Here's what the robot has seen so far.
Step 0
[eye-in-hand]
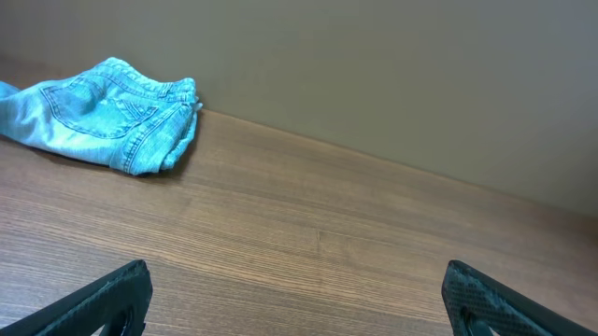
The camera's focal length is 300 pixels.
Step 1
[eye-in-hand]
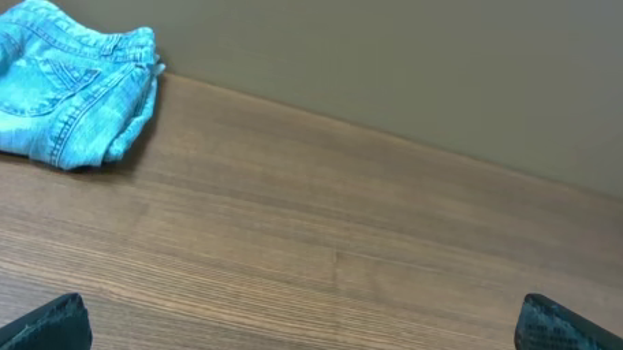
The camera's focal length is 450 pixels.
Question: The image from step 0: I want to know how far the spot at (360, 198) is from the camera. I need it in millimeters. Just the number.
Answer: 483

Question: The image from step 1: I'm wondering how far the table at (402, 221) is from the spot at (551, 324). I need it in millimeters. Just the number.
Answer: 381

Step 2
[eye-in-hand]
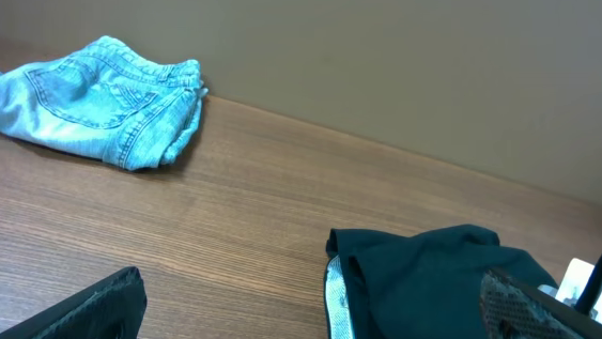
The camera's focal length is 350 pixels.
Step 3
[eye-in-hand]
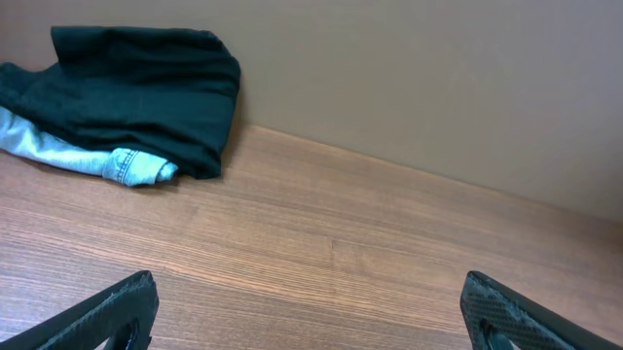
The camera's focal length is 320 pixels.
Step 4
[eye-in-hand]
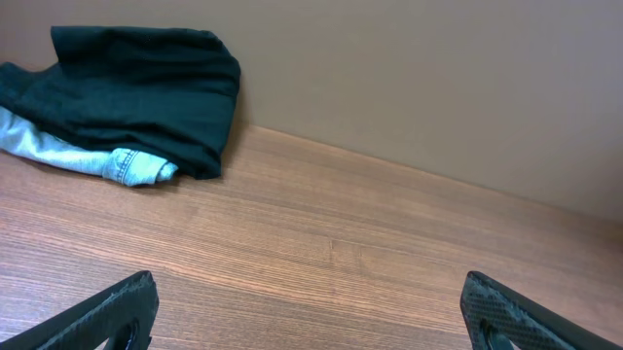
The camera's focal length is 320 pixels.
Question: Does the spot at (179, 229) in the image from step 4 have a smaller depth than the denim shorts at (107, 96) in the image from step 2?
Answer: Yes.

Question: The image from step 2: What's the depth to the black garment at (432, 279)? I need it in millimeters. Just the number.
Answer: 335

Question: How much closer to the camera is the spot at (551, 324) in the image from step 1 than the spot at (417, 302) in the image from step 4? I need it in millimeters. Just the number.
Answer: 255

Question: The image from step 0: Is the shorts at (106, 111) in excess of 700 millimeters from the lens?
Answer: No.

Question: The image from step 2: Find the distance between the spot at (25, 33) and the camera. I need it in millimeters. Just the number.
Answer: 568

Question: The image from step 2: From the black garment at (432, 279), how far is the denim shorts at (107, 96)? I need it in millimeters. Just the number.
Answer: 442

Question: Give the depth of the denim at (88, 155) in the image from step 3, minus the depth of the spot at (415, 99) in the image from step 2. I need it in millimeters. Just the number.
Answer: -231

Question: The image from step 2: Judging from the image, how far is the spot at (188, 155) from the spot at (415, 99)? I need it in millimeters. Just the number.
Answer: 377

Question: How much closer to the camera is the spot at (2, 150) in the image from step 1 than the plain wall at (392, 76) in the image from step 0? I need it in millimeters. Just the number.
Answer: 188

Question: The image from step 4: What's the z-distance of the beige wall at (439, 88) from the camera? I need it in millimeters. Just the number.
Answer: 560

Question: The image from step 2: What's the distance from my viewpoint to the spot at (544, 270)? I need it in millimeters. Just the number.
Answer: 438

